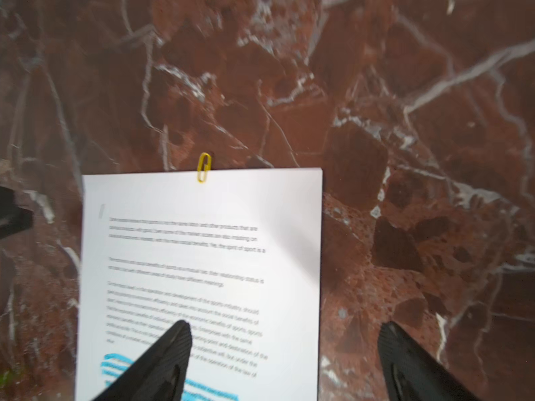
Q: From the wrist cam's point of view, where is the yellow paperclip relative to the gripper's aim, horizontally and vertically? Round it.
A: 2in to the left, 1in up
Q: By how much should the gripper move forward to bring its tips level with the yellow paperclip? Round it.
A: 4in
